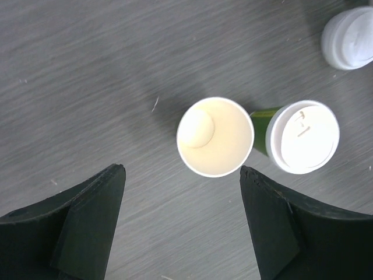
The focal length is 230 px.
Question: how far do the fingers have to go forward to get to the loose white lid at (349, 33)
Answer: Looks like 26.2 cm.

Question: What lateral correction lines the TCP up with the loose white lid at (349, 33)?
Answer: From here, 25.4 cm to the right.

